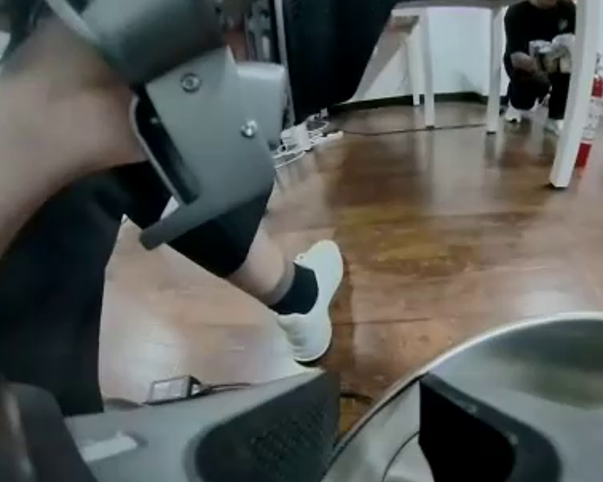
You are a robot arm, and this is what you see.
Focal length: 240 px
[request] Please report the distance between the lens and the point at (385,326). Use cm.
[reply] 41.0 cm.
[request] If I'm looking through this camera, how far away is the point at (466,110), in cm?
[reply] 147.2 cm.
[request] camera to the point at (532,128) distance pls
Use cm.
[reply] 96.5 cm.
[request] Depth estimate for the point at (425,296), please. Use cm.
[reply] 42.2 cm.
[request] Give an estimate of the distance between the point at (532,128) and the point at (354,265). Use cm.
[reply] 152.2 cm.
